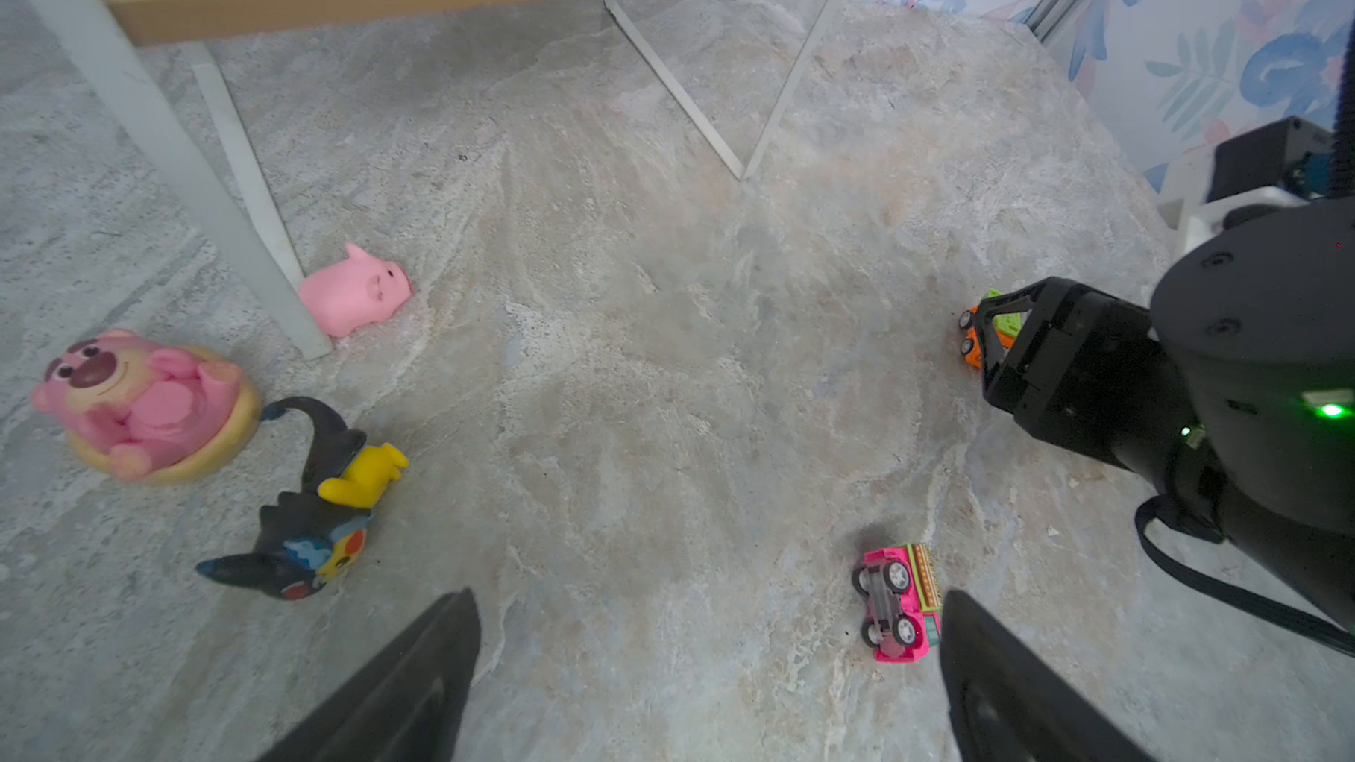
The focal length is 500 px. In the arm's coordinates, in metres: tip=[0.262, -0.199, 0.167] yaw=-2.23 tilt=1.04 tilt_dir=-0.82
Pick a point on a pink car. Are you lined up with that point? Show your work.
Pink car: pixel (899, 600)
Spot straight below the gripper: (607, 645)
Offset right in the picture ≈ 0.135 m
Offset up in the picture ≈ 0.016 m
Picture right, in the arm's axes = (cos(yaw), sin(yaw)) = (cos(-2.23), sin(-2.23)) = (-0.612, -0.790)
Picture up, in the arm's axes = (-sin(yaw), cos(yaw)) = (0.790, -0.612)
Move = offset right * picture right + offset up * picture up = 0.135 * (-0.612, -0.790) + 0.016 * (0.790, -0.612) = (-0.070, -0.116) m
New position = tip + move = (0.262, -0.199) + (-0.070, -0.116) = (0.192, -0.315) m
Distance to move = sqrt((-0.070)^2 + (-0.116)^2) = 0.135 m
Lined up (within 0.02 m)? 0.135 >= 0.02, so no
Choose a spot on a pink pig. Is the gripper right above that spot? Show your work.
Pink pig: pixel (355, 291)
Spot straight below the gripper: (607, 645)
Offset right in the picture ≈ -0.135 m
Offset up in the picture ≈ 0.136 m
Picture right, in the arm's axes = (cos(yaw), sin(yaw)) = (cos(-2.23), sin(-2.23)) = (-0.612, -0.790)
Picture up, in the arm's axes = (-sin(yaw), cos(yaw)) = (0.790, -0.612)
Move = offset right * picture right + offset up * picture up = -0.135 * (-0.612, -0.790) + 0.136 * (0.790, -0.612) = (0.190, 0.023) m
New position = tip + move = (0.262, -0.199) + (0.190, 0.023) = (0.452, -0.176) m
Distance to move = sqrt(0.190^2 + 0.023^2) = 0.191 m
Lined up (within 0.02 m)? 0.191 >= 0.02, so no
